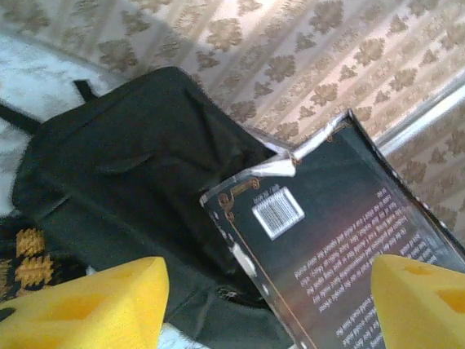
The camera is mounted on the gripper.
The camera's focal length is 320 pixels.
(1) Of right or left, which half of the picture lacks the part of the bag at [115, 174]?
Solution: Right.
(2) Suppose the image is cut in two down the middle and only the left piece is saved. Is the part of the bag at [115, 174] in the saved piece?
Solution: Yes.
